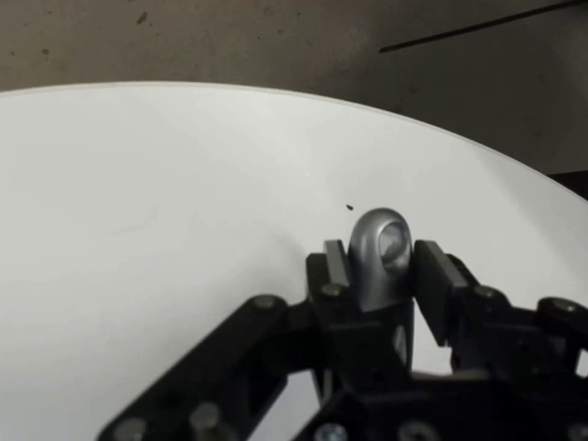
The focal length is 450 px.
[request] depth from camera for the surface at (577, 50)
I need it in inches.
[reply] 45.2 in
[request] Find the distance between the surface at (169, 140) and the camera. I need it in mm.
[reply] 219 mm
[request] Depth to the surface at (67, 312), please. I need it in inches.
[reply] 8.3 in
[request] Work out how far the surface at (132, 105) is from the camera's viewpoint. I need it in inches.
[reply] 8.5 in
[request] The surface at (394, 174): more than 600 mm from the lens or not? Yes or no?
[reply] No
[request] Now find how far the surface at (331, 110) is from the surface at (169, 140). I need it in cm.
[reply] 8.3 cm
